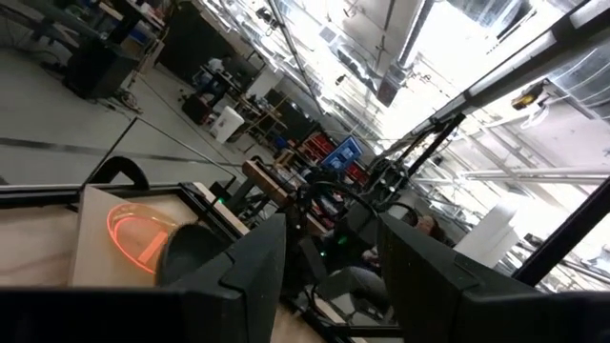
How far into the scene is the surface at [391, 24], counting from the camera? 4.10 meters
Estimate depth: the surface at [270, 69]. 5.60 meters
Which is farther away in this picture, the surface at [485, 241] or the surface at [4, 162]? the surface at [485, 241]
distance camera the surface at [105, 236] 0.41 meters
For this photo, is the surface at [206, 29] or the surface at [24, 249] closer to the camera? the surface at [24, 249]
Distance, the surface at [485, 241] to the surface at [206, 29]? 5.77 meters
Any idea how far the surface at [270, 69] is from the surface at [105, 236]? 5.57 meters
